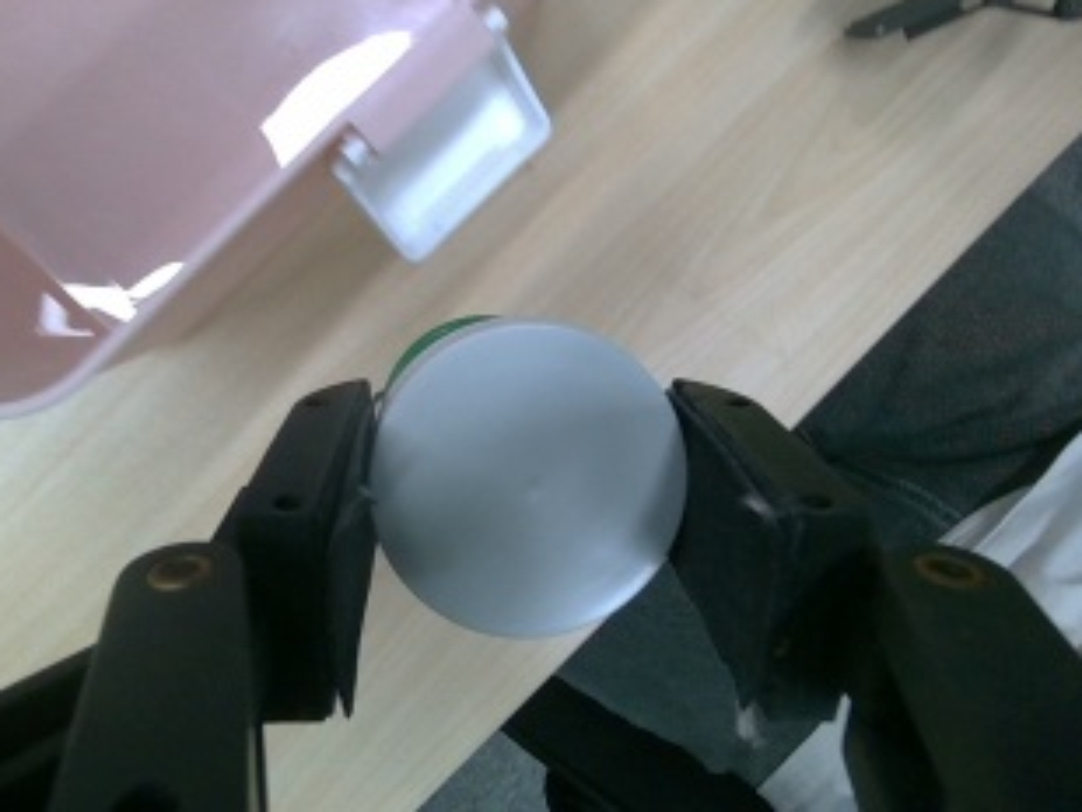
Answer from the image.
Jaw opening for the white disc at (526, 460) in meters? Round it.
0.04 m.

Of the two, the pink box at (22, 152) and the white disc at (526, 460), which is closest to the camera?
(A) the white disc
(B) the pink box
(A)

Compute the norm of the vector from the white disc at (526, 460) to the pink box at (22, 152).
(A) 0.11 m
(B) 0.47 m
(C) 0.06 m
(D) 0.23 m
(D)

